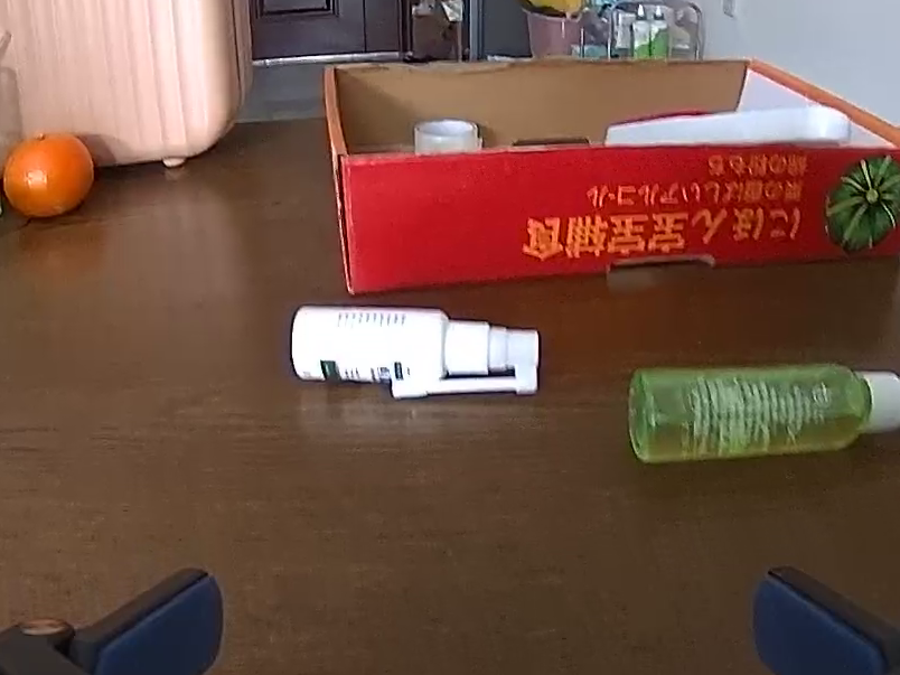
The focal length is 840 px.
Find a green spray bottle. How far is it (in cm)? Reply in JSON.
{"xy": [787, 409], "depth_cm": 28.2}
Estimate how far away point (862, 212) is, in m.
0.43
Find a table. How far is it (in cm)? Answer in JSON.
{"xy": [48, 498], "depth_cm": 27.2}
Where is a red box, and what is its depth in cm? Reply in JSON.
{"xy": [625, 230], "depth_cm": 41.4}
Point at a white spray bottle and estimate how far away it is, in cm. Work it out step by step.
Location: (412, 350)
Opposite edges: (289, 349), (540, 359)
Span in pixels = sqrt((540 - 289)^2 + (359 - 349)^2) = 251 px
True span: about 9.9 cm
Distance from the camera = focal length * true span / span in pixels = 840 * 9.9 / 251 = 33.1 cm
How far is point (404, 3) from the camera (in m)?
4.48
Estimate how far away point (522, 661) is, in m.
0.22
